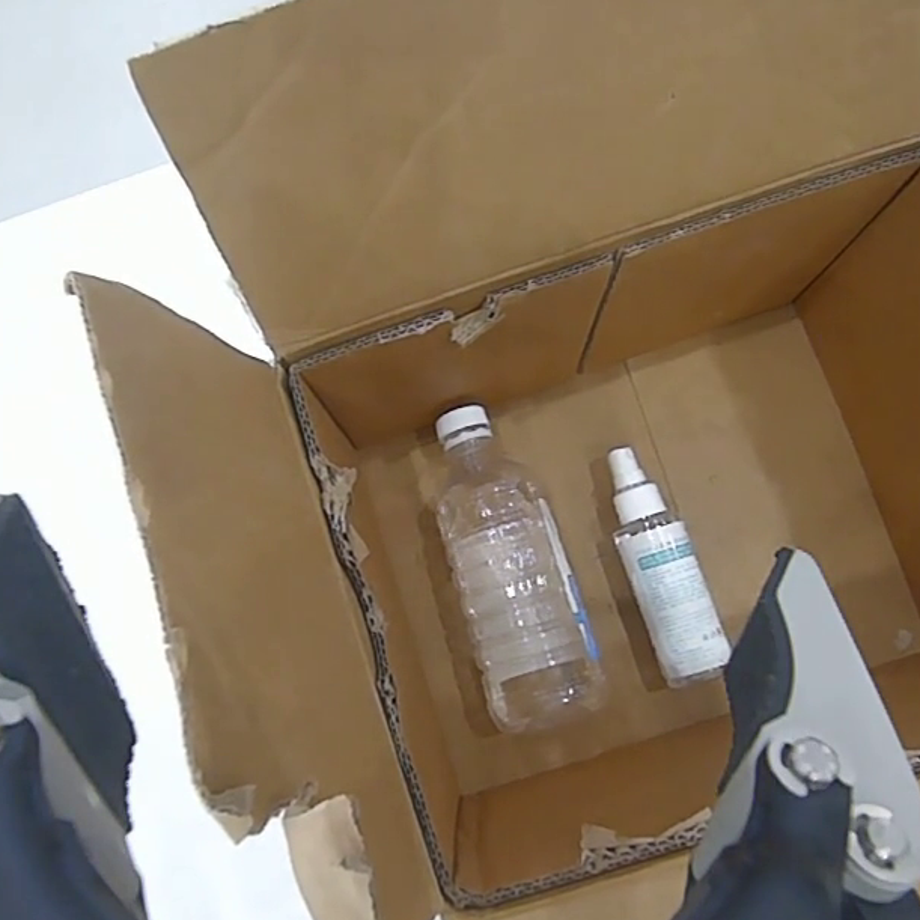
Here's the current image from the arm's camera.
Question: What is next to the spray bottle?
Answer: A clear plastic bottle with a white cap is next to the spray bottle.

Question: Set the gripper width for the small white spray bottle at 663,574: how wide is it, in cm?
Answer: about 3.9 centimeters

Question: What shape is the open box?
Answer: The open box is rectangular.

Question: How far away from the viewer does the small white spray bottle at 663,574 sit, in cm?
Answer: about 39.6 centimeters

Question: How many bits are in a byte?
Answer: Eight bits

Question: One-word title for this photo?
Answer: Bottles

